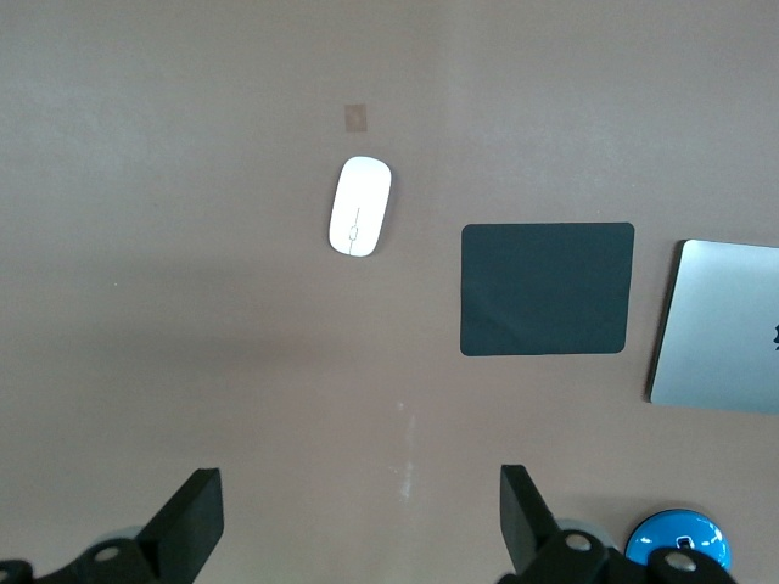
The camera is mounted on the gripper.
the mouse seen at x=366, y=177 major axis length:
4.6 inches
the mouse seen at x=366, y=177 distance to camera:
21.3 inches
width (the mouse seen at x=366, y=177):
2.3 inches
